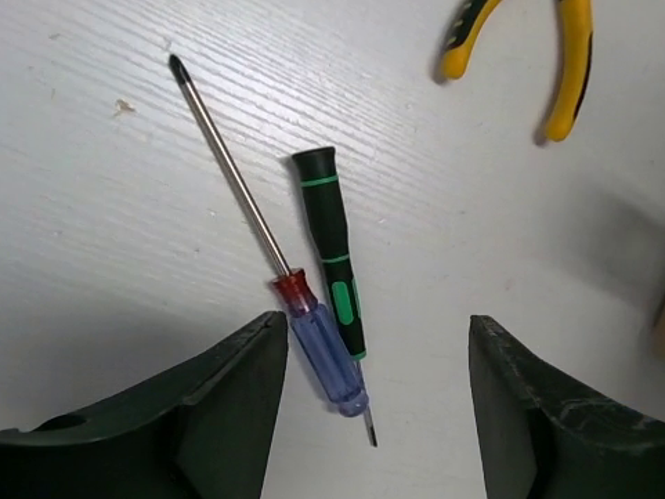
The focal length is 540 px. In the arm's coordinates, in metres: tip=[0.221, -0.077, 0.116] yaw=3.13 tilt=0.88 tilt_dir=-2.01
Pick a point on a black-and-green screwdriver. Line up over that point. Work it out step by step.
Black-and-green screwdriver: pixel (320, 184)
Where the gripper would land: (285, 283)
Offset right in the image ≈ 0.013 m
Offset up in the image ≈ 0.042 m
Image right, in the arm's axes = (cos(yaw), sin(yaw)) = (cos(3.13), sin(3.13)) = (-1.000, 0.012)
Image up, in the arm's axes = (-sin(yaw), cos(yaw)) = (-0.012, -1.000)
Move = offset right × image right + offset up × image up = 0.013 × (-1.000, 0.012) + 0.042 × (-0.012, -1.000) = (-0.014, -0.042) m
New position = tip + move = (0.221, -0.077) + (-0.014, -0.042) = (0.207, -0.119) m
Distance to move = √((-0.014)² + (-0.042)²) = 0.044 m
Lined up already (within 0.02 m)? 0.044 ≥ 0.02, so no
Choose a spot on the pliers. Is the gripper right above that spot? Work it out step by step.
Pliers: pixel (575, 4)
Where the gripper would land: (285, 283)
Offset right in the image ≈ 0.148 m
Offset up in the image ≈ 0.135 m
Image right, in the arm's axes = (cos(yaw), sin(yaw)) = (cos(3.13), sin(3.13)) = (-1.000, 0.012)
Image up, in the arm's axes = (-sin(yaw), cos(yaw)) = (-0.012, -1.000)
Move = offset right × image right + offset up × image up = 0.148 × (-1.000, 0.012) + 0.135 × (-0.012, -1.000) = (-0.150, -0.133) m
New position = tip + move = (0.221, -0.077) + (-0.150, -0.133) = (0.071, -0.210) m
Distance to move = √((-0.150)² + (-0.133)²) = 0.200 m
Lined up (within 0.02 m)? 0.200 ≥ 0.02, so no
